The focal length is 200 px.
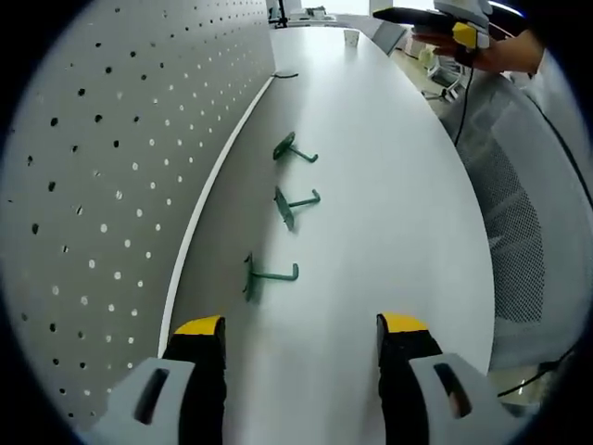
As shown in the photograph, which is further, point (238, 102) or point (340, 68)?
point (340, 68)

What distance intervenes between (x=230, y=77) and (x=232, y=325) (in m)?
0.299

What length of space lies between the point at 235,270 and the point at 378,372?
0.514ft

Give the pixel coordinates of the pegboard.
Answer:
(111, 167)

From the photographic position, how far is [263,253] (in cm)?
17.5

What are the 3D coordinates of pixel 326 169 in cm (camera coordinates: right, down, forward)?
(3.1, -6.5, 21.4)

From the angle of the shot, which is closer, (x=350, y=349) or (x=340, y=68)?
(x=350, y=349)

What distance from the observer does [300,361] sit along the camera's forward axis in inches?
5.18

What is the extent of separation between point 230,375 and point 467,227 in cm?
29.3

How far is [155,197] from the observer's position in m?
0.131

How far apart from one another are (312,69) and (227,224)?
440 millimetres

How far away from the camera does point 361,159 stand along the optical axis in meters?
0.219

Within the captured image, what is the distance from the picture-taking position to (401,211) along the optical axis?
0.607 feet

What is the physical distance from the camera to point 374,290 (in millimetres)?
153

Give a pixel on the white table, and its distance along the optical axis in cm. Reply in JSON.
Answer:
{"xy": [371, 213], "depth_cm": 18.6}

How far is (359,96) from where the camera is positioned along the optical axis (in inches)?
11.63

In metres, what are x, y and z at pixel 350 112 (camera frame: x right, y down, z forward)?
(0.082, -0.182, 0.269)

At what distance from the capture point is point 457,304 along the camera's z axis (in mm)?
136
